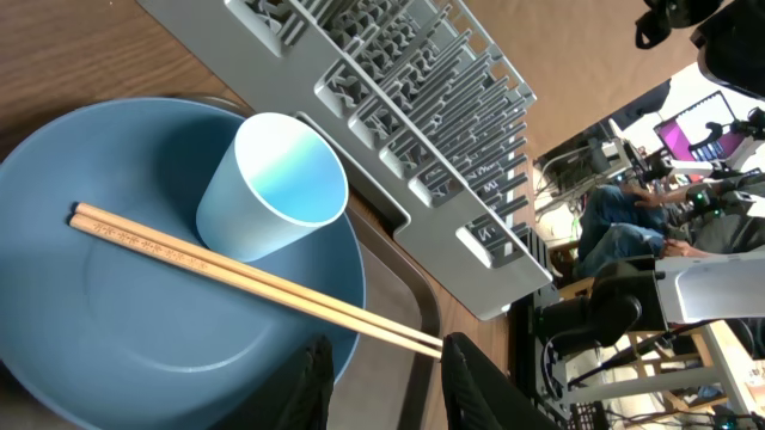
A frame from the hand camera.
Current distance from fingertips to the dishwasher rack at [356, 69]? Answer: 10.4 inches
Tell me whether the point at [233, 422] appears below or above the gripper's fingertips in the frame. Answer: below
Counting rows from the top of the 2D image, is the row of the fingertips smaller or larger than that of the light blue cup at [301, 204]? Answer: larger
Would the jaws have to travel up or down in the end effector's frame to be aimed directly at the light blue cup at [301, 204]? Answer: down
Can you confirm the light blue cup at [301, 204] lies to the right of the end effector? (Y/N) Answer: N
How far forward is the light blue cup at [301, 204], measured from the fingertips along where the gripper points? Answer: 6.7 inches
